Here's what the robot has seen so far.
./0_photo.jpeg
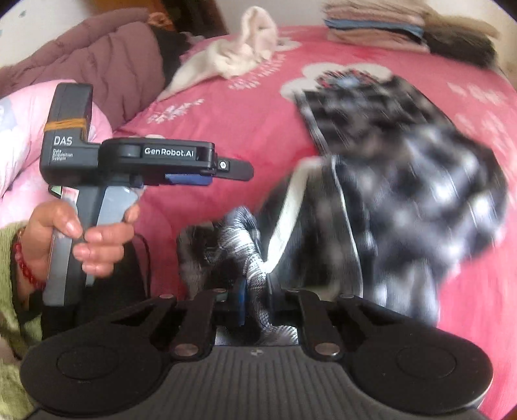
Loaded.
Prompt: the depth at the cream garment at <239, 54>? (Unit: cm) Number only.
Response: 59.3

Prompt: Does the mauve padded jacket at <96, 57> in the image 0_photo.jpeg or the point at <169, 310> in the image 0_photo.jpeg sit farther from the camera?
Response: mauve padded jacket at <96, 57> in the image 0_photo.jpeg

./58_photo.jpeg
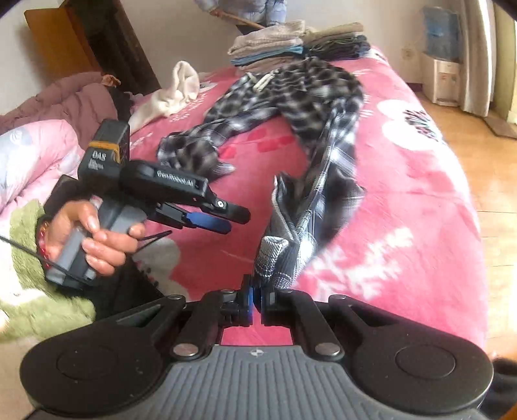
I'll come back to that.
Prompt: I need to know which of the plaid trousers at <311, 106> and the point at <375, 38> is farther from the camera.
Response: point at <375, 38>

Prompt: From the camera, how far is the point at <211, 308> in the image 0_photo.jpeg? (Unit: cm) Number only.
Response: 7.9

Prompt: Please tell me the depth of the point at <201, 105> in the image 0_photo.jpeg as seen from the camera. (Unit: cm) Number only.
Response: 55.6

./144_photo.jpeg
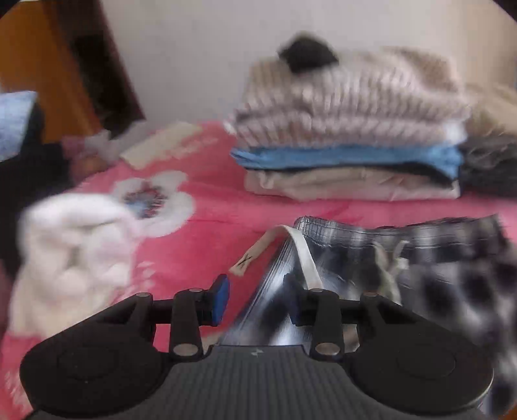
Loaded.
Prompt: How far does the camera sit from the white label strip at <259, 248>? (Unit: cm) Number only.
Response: 26.1

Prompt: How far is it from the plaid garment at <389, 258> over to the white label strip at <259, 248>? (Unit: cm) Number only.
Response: 13.7

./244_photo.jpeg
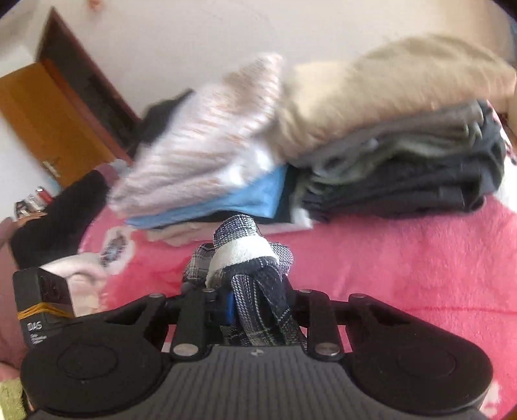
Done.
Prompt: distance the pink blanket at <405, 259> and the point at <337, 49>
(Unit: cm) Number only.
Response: 105.5

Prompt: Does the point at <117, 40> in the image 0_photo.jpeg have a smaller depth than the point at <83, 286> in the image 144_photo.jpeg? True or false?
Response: False.

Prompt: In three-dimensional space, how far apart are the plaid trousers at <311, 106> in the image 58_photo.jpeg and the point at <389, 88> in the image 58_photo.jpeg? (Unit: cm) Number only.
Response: 22.6

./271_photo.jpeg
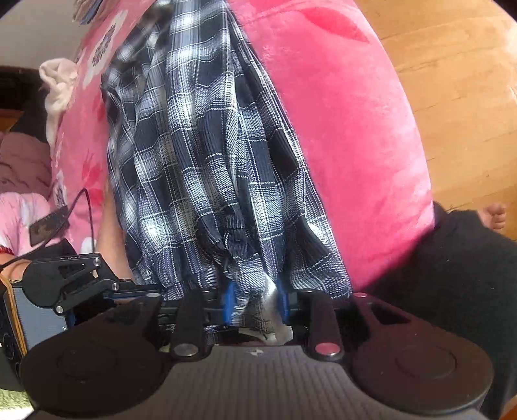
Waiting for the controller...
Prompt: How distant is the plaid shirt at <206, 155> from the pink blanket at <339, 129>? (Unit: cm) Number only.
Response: 9.6

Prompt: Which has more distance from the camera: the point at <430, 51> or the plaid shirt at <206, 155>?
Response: point at <430, 51>

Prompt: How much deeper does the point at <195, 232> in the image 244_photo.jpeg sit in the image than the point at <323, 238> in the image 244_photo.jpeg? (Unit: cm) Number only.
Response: 6.3

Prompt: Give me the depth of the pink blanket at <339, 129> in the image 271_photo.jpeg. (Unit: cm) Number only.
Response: 15.8

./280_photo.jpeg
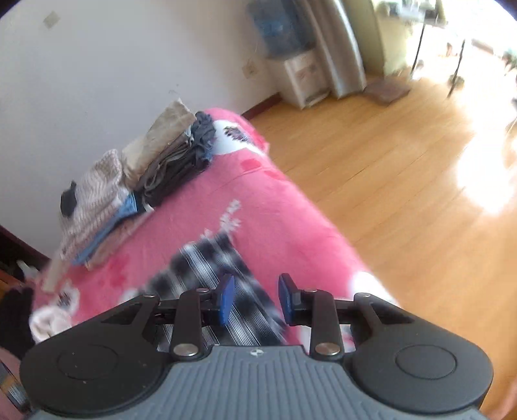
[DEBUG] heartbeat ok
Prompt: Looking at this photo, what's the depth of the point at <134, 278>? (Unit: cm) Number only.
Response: 48.7

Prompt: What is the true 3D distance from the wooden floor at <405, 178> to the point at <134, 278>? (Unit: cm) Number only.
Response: 101.6

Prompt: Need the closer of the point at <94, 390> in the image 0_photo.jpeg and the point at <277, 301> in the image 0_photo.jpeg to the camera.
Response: point at <94, 390> in the image 0_photo.jpeg

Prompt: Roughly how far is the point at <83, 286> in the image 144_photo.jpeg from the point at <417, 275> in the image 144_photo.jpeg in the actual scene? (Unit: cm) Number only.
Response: 36.1

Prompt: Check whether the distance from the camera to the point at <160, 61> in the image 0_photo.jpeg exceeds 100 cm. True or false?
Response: False.

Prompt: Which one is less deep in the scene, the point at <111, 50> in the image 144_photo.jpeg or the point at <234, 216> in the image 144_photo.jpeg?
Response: point at <234, 216> in the image 144_photo.jpeg

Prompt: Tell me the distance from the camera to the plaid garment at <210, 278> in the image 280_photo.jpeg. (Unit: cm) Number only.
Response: 37.8

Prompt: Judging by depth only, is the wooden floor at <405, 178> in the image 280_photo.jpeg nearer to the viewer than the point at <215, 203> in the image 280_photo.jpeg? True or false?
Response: False.

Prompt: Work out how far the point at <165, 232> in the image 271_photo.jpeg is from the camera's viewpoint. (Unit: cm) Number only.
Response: 20.7

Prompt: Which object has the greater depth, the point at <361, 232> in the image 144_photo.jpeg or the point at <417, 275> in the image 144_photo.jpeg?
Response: point at <361, 232> in the image 144_photo.jpeg

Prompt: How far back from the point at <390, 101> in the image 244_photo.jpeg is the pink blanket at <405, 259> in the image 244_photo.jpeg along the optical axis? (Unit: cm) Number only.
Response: 3.5

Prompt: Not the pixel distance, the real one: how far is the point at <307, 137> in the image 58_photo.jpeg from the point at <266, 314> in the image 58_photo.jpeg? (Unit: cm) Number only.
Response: 40.7

